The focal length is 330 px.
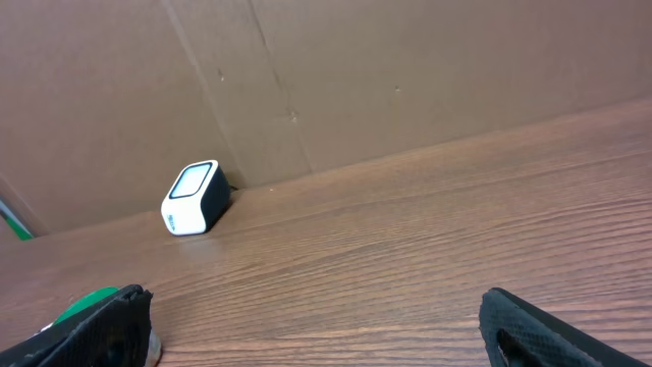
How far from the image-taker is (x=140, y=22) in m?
0.577

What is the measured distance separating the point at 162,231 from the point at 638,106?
836 mm

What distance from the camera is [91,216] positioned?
32.88 inches

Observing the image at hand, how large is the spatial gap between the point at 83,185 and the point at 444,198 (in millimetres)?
816

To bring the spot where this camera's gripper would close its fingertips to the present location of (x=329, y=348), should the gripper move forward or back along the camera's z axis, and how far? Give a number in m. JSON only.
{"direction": "forward", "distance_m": 0.203}

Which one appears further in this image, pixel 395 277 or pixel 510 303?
pixel 395 277

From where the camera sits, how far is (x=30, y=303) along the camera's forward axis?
0.548m

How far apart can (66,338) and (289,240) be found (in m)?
0.416

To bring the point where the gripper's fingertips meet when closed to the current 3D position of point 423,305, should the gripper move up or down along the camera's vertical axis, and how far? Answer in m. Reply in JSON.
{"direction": "down", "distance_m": 0.080}

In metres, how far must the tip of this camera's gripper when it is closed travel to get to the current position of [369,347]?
0.224

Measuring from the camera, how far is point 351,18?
0.529 meters

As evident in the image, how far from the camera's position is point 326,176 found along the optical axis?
0.632 meters

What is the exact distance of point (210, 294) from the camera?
419 millimetres

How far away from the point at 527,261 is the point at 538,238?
0.038 metres

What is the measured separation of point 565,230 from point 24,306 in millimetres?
790

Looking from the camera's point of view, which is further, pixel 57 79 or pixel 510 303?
pixel 57 79

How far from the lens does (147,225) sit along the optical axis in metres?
0.690

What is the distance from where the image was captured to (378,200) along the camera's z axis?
0.497m

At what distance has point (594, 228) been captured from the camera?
1.068 ft

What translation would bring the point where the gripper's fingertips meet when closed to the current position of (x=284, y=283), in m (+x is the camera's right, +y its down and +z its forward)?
(-0.045, 0.086, 0.299)

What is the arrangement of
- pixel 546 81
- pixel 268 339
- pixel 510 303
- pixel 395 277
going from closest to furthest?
1. pixel 510 303
2. pixel 268 339
3. pixel 395 277
4. pixel 546 81

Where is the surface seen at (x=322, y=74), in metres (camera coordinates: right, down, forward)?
(-0.001, -0.187, 0.577)

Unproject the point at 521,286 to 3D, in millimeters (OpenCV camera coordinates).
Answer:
(177, 94, 293)

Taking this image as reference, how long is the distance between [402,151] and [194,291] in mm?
423

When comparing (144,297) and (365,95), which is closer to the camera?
(144,297)

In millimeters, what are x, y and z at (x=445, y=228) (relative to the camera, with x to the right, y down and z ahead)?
(146, 56, 393)

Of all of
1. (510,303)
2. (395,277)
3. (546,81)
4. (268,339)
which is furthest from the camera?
(546,81)
